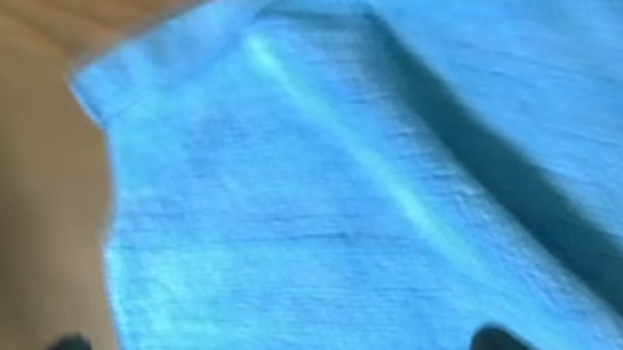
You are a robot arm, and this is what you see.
Input: Find the distance between the point at (583,210) and the camera. Use centimetres. Return JSON.
Output: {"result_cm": 22.3}
Input: How much distance separates the camera from the point at (100,245) in centimetres? Return JSON.
Output: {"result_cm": 30.4}
Input: Tell me how far into the scene the point at (495,291) sits, measured from the camera. Use centimetres. Return JSON.
Output: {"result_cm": 23.2}
